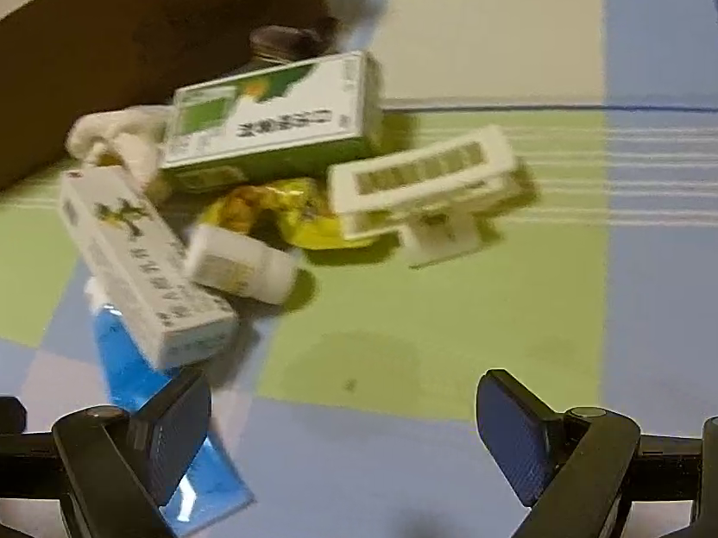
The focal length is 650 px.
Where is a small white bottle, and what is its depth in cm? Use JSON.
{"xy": [232, 263], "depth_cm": 28.7}
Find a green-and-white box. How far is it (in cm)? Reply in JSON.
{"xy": [294, 119], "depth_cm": 32.3}
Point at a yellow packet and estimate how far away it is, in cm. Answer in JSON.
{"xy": [304, 216], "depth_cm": 32.1}
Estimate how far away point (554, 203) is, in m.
0.30
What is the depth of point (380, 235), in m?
0.31
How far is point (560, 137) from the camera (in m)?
0.32
